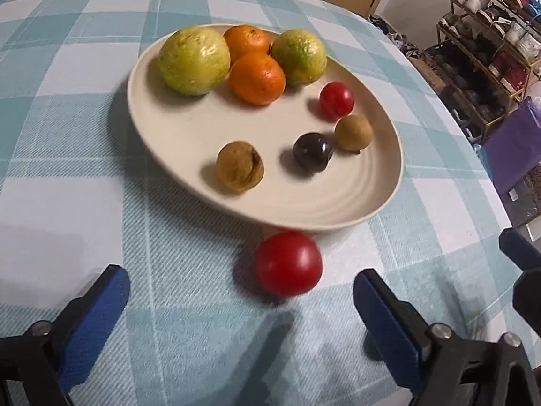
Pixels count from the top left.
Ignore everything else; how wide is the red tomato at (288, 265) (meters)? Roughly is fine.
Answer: 0.03 m
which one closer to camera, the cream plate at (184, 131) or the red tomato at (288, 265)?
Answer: the red tomato
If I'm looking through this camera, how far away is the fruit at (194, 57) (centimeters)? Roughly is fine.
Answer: 18 cm
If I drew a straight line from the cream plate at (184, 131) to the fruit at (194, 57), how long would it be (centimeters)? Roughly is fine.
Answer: 5 cm
